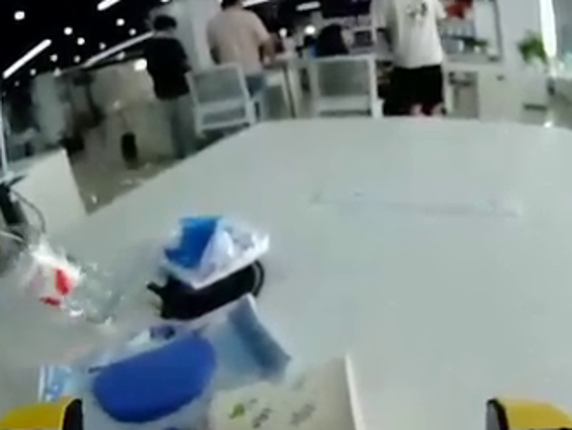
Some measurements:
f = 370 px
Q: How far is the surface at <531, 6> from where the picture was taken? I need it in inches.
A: about 146.9in
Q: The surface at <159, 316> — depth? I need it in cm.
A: about 34.5cm
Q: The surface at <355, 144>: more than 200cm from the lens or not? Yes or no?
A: no
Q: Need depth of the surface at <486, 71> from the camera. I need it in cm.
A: about 244.7cm
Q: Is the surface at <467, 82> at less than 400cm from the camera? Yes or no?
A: yes
